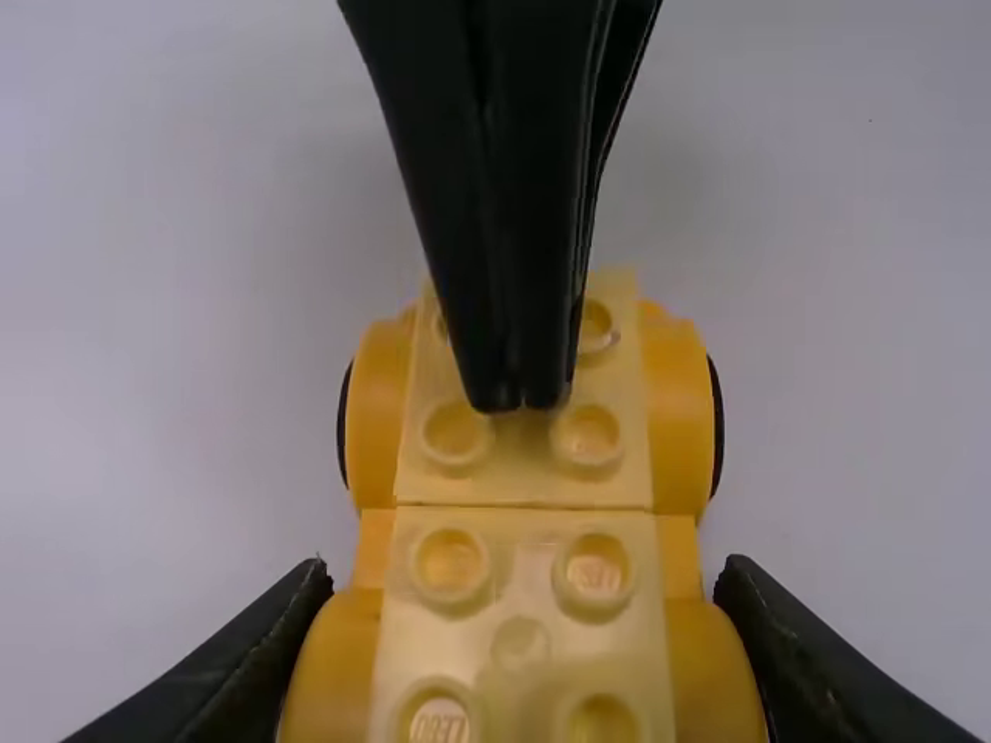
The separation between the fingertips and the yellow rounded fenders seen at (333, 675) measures 3.4 cm.
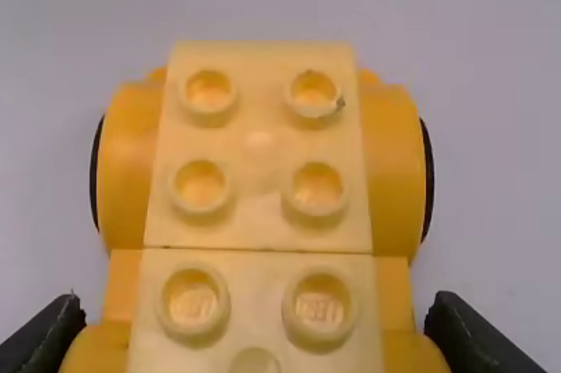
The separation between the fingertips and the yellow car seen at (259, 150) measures 3.4 cm.
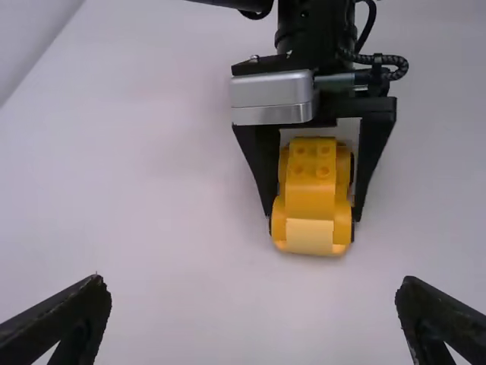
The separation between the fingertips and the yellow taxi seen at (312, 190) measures 11.0 cm.
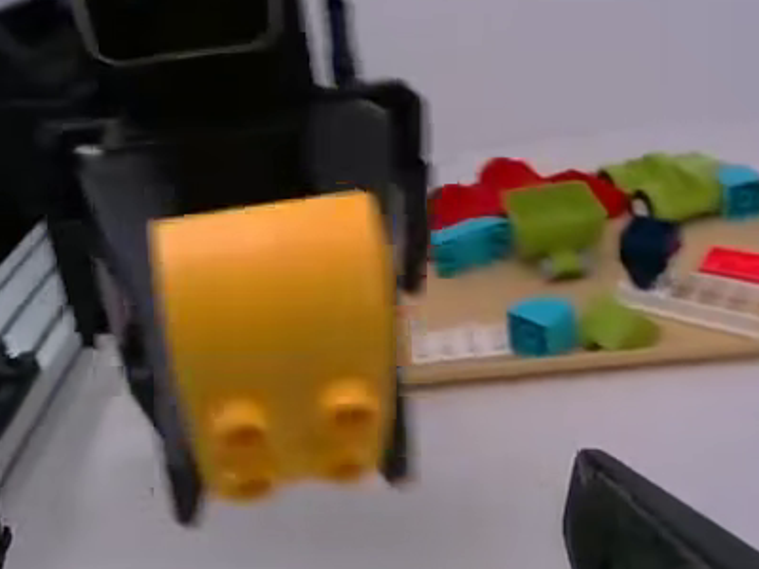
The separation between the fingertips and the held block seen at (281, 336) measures 2.1 cm.
